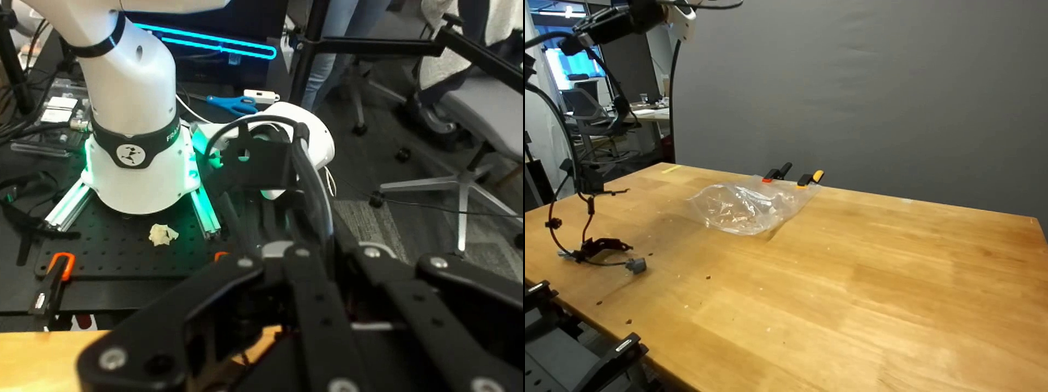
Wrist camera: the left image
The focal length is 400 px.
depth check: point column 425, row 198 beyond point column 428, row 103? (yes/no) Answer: yes
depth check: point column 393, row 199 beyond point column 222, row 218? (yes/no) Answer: yes
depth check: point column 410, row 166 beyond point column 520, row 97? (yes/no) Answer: yes
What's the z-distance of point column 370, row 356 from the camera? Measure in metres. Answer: 0.09 meters
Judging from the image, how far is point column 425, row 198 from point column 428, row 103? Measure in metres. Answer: 0.49 meters
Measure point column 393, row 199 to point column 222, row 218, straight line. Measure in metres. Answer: 1.31 meters
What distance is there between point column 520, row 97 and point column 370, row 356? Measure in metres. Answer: 1.66 meters
